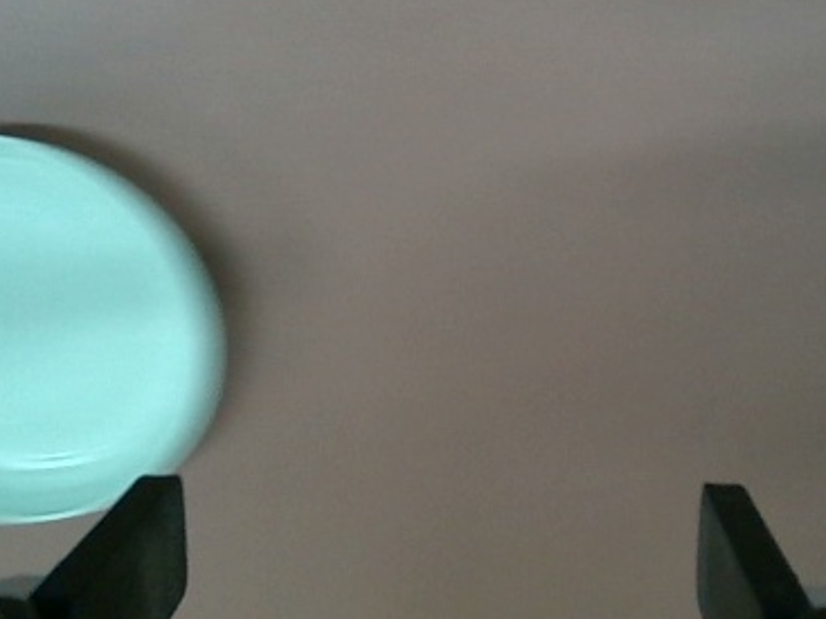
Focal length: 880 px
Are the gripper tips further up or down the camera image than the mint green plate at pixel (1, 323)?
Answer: Down.
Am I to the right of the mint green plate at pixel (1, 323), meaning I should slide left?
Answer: Yes.
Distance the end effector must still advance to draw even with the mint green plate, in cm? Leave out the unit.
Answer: 25.5
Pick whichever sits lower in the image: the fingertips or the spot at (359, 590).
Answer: The spot at (359, 590).
